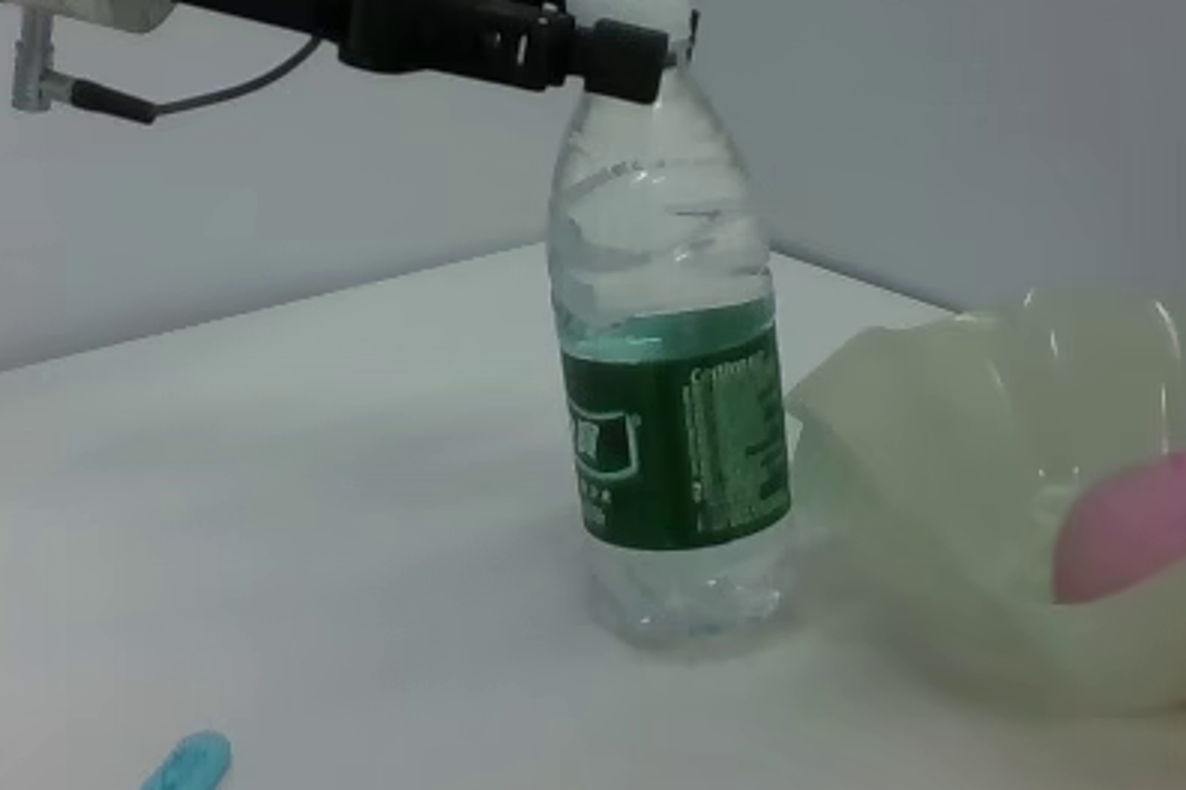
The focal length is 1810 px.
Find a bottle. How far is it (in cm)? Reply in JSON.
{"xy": [660, 255], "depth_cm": 47.0}
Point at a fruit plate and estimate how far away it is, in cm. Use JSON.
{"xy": [953, 438], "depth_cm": 54.6}
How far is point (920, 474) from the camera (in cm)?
53.1
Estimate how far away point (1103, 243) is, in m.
0.66
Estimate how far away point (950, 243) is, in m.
0.75
